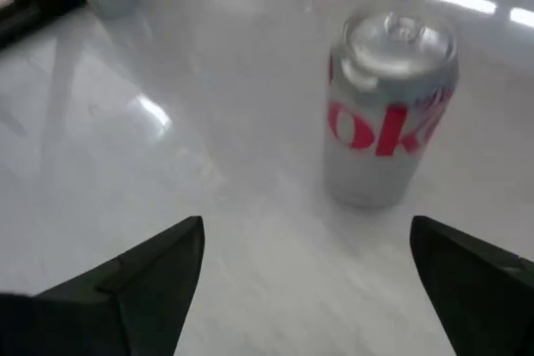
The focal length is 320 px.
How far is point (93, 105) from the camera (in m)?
0.350
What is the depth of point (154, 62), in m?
0.378
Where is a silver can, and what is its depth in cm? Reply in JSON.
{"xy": [387, 109], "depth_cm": 15.6}
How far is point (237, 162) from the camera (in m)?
0.286
